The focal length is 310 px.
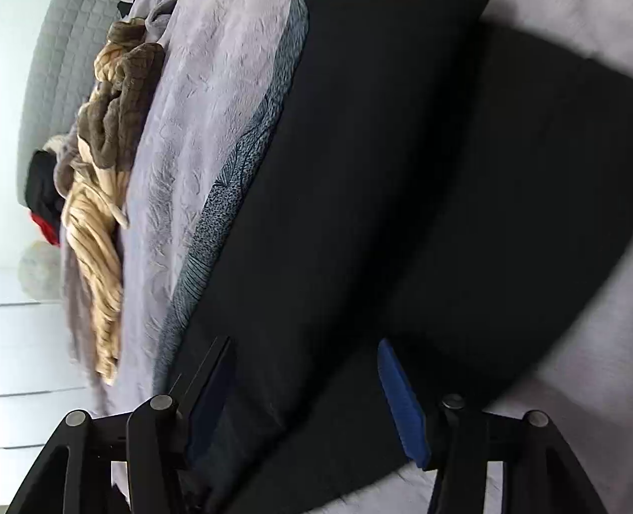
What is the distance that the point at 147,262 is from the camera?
317 mm

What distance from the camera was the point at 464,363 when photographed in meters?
0.10

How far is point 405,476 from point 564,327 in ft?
0.30

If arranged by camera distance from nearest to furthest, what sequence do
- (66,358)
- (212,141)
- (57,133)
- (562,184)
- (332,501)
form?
(562,184) → (332,501) → (212,141) → (57,133) → (66,358)

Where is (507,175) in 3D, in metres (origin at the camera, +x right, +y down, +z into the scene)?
(0.064, -0.027, 0.085)

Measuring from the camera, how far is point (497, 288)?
0.293ft

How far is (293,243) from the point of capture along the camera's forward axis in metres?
0.15

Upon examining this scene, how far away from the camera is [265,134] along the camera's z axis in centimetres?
16.3

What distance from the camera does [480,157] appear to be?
0.300 feet

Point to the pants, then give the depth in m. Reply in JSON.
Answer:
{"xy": [413, 163], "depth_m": 0.109}

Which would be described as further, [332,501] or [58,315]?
[58,315]

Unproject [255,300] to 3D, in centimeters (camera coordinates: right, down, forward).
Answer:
(-3.5, 2.4, 16.9)

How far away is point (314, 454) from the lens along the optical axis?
14.9 cm

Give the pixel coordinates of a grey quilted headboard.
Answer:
(63, 37)

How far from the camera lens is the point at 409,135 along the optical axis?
106mm

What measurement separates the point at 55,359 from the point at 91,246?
1937mm

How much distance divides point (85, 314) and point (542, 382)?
0.97 m

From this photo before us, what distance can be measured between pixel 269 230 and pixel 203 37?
0.24 m

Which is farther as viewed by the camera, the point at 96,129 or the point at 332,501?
the point at 96,129
